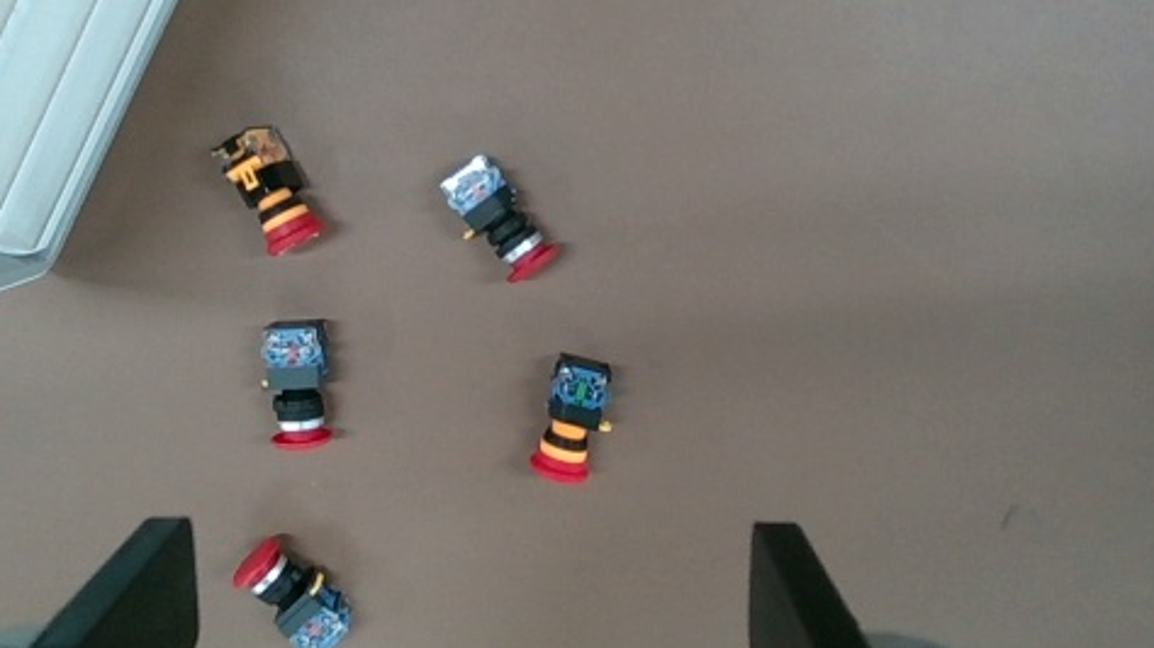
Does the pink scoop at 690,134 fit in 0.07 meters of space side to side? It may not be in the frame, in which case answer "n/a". n/a
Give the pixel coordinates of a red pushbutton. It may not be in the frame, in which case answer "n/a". 293,598
